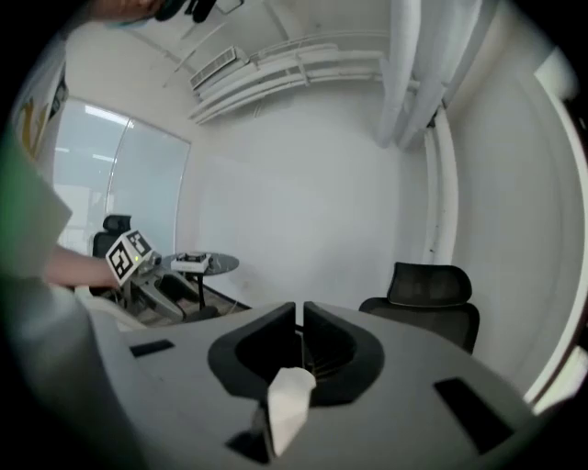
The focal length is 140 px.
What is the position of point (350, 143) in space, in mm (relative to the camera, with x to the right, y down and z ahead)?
(542, -898, 1211)

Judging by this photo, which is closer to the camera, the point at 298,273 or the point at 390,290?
the point at 390,290

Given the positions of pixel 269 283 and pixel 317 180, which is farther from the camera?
pixel 269 283

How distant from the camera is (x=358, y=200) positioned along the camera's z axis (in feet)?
3.94

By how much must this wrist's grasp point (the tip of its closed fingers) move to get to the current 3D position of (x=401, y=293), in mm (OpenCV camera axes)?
(373, 161, 292)

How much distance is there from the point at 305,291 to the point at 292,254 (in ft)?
1.34

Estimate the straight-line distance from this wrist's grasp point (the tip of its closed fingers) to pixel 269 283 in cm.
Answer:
154.7

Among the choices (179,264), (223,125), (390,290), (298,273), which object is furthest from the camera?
(223,125)

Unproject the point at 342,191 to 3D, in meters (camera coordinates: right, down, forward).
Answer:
(0.432, -0.391, 1.254)

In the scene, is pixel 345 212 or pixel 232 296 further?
pixel 232 296

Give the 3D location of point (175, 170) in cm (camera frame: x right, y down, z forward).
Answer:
(-196.7, -101.0, 171.0)

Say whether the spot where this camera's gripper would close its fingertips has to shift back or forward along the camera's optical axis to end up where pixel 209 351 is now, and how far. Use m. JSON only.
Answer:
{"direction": "back", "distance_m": 0.063}

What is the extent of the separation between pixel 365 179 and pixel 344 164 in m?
0.25

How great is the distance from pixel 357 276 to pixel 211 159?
271.7cm

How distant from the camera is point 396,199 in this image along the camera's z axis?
1074 mm

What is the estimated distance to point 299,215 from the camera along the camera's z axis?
1.41 metres

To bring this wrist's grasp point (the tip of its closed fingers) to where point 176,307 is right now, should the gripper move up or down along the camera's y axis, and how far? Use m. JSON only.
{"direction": "down", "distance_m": 0.092}

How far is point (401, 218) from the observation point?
3.467 feet

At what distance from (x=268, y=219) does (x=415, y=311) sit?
4.752ft

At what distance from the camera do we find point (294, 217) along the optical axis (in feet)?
4.68

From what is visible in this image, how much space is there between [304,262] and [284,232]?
0.37 meters

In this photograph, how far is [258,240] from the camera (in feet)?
5.20

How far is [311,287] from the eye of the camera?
1.35m

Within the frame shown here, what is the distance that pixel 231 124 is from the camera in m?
1.86

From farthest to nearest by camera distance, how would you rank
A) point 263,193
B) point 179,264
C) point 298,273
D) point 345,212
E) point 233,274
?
point 233,274, point 263,193, point 298,273, point 345,212, point 179,264

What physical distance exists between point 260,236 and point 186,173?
1795 millimetres

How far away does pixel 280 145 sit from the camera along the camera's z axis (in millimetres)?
1494
